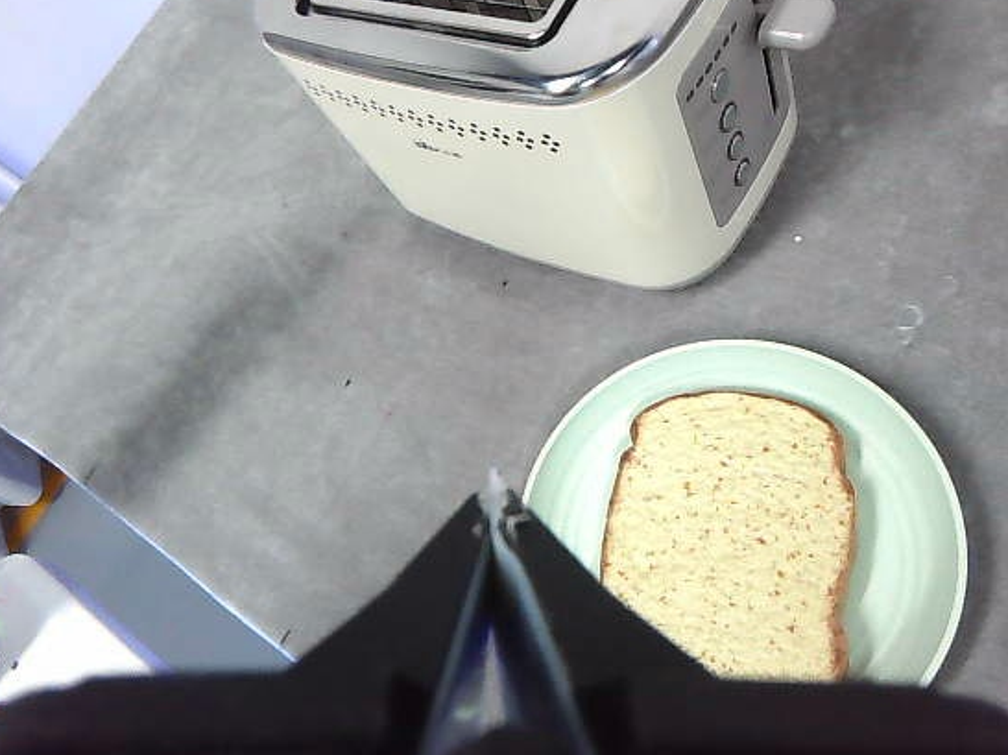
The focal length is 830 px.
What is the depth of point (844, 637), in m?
0.358
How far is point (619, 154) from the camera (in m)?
0.367
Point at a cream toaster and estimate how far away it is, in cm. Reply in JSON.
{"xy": [536, 115], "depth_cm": 35.8}
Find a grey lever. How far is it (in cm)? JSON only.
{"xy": [796, 19], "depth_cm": 37.1}
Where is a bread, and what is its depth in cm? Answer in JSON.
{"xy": [735, 530], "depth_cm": 38.6}
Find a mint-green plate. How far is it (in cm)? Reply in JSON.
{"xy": [916, 466], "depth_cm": 37.5}
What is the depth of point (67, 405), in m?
0.651
